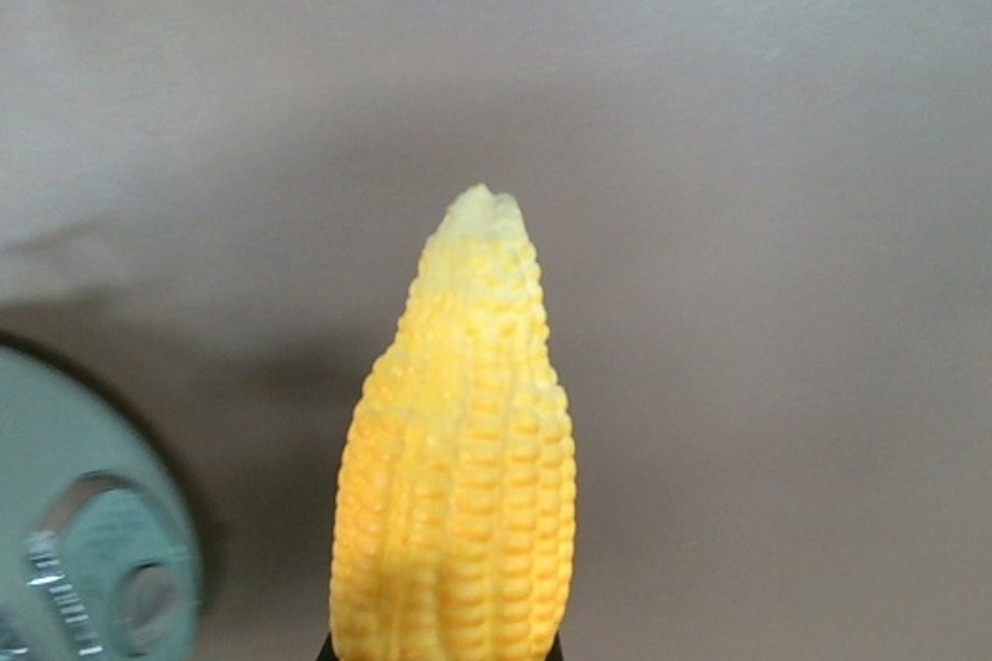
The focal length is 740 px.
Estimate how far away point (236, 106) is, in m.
0.322
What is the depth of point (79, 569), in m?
0.318
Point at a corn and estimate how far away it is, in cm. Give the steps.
Position in the image: (454, 541)
Opposite edges: (337, 507), (572, 520)
Apparent size = √((572 − 337)² + (520 − 507)²) = 235 px
Actual size ≈ 4.1 cm
Depth = focal length × actual size / apparent size = 740 × 4.1 / 235 = 12.9 cm
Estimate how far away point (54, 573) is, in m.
0.307
